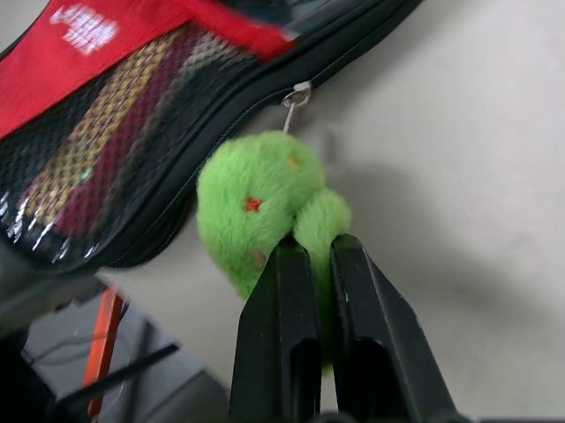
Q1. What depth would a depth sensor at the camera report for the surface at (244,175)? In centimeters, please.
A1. 8.8

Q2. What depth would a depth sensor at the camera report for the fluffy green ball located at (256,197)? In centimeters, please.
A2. 8.7

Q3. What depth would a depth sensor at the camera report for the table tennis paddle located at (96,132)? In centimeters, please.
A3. 14.6

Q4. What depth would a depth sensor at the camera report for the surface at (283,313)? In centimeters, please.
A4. 6.4

